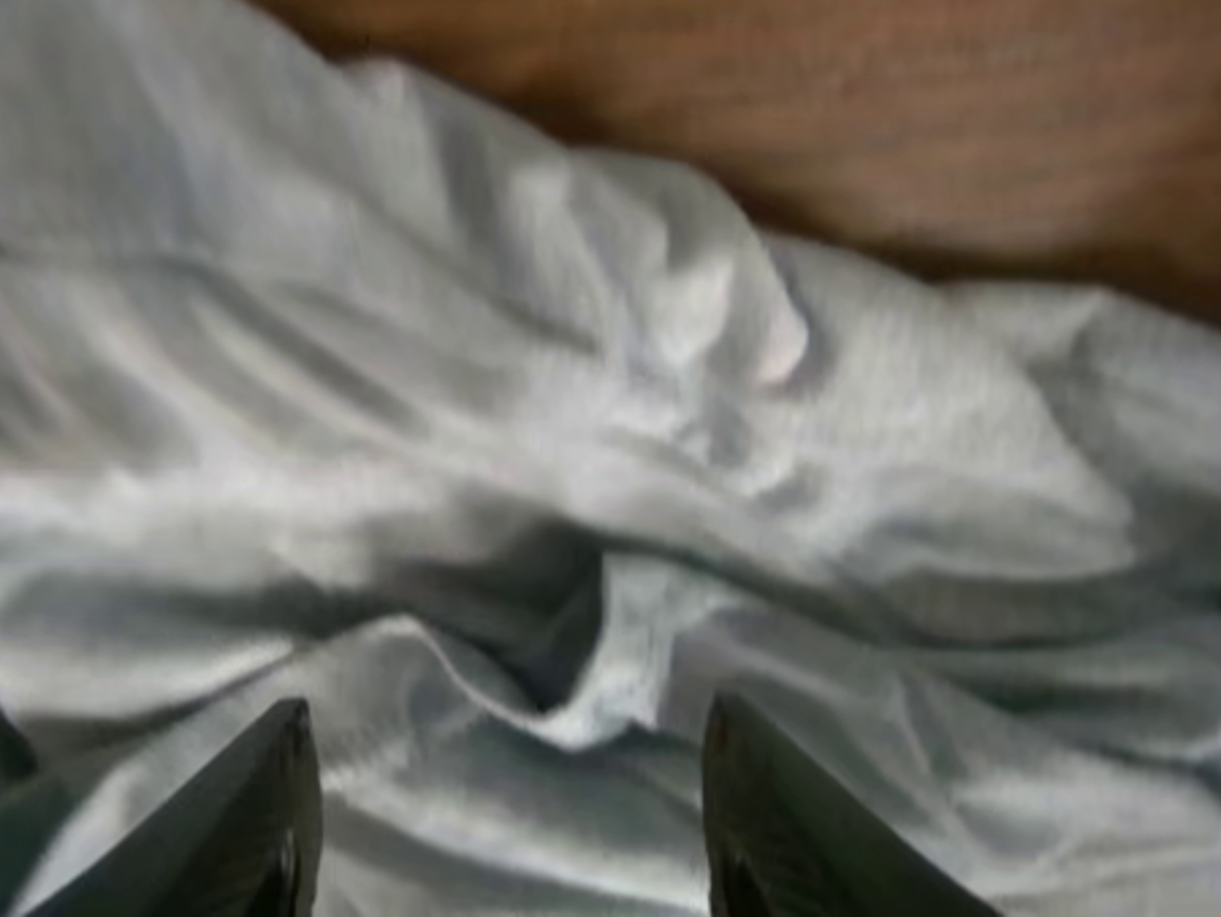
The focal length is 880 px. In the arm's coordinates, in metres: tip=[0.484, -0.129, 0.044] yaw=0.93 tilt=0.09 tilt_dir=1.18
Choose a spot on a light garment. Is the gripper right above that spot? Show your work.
Light garment: at (326, 397)
Going straight down, the gripper lands at: (487, 523)
Offset right in the picture ~ -0.022 m
Offset up in the picture ~ 0.024 m
Picture right, in the arm's axes = (cos(yaw), sin(yaw)) = (cos(0.93), sin(0.93)) = (0.598, 0.802)
Picture up, in the arm's axes = (-sin(yaw), cos(yaw)) = (-0.802, 0.598)
Move = offset right * picture right + offset up * picture up = -0.022 * (0.598, 0.802) + 0.024 * (-0.802, 0.598) = (-0.032, -0.003) m
New position = tip + move = (0.484, -0.129) + (-0.032, -0.003) = (0.452, -0.132) m
Distance to move = sqrt((-0.032)**2 + (-0.003)**2) = 0.032 m
Lined up (within 0.02 m)? 0.032 >= 0.02, so no
